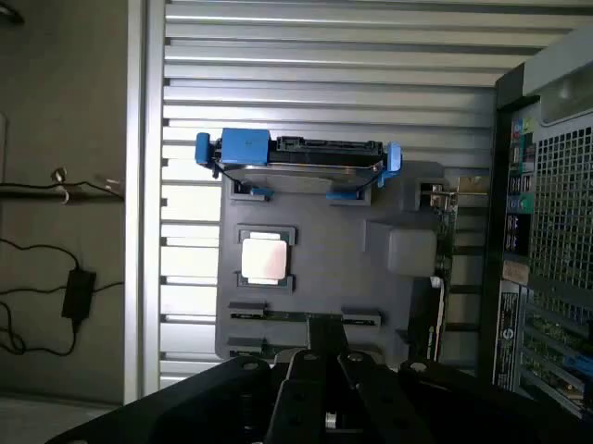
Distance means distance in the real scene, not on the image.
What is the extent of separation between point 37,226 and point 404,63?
1318 millimetres

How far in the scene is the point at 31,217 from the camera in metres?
1.222

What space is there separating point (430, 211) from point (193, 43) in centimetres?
28.2

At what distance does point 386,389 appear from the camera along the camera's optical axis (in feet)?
0.292

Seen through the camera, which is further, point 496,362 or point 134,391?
point 134,391

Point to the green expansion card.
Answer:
[442,269]

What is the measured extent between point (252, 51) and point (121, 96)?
1.040 metres

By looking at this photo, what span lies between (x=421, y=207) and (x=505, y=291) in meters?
0.124

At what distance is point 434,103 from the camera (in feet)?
1.175

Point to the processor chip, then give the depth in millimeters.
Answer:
(266,258), 345 millimeters

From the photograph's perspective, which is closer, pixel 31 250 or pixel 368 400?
pixel 368 400

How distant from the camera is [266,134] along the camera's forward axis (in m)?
0.203

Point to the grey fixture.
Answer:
(334, 269)

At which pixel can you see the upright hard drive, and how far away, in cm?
(302, 154), 20.8 cm

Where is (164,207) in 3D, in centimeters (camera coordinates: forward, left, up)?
(36.9, 13.3, 1.9)

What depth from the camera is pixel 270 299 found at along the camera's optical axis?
1.182 feet

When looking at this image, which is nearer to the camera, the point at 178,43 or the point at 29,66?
the point at 178,43

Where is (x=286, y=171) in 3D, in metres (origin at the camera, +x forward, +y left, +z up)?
(0.220, 0.005, 0.033)

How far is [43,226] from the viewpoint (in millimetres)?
1221

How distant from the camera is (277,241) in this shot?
34.4cm

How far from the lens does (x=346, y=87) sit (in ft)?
1.185
